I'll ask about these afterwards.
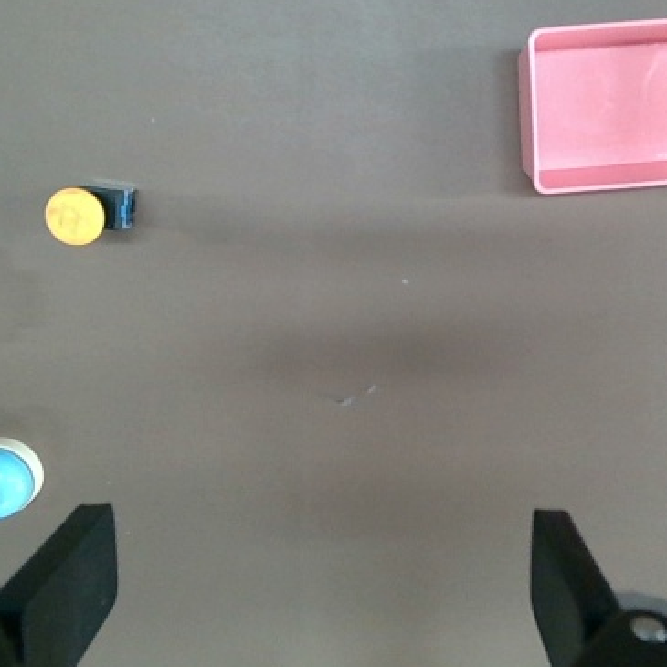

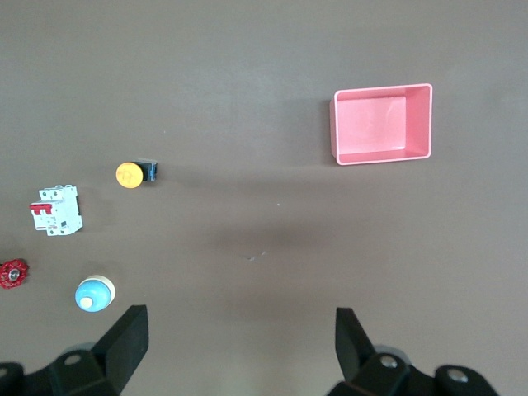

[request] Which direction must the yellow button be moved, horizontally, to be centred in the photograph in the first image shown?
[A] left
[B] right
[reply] [B] right
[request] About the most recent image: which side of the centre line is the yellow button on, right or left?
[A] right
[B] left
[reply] [B] left
